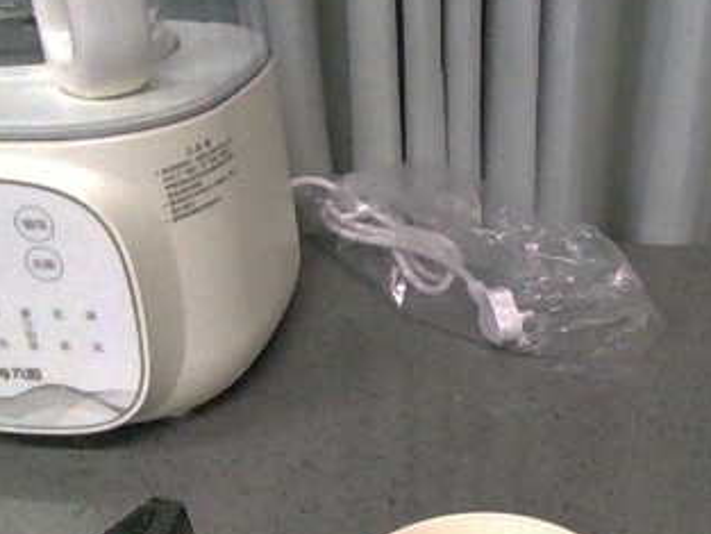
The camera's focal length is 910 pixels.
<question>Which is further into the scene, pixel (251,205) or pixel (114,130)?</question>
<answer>pixel (251,205)</answer>
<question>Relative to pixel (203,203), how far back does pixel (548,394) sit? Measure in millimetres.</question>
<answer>~66 mm</answer>
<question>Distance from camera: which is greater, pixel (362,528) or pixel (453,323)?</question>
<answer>pixel (453,323)</answer>
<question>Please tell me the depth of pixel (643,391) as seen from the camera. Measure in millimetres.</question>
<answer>~490 mm</answer>
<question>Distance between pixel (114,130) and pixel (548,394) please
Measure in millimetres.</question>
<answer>~261 mm</answer>
